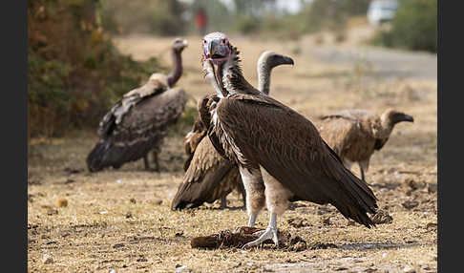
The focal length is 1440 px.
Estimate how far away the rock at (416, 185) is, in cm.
1542.2
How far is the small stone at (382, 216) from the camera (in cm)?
1211.7
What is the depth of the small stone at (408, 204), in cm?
1370.7
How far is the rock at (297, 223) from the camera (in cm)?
1226.2
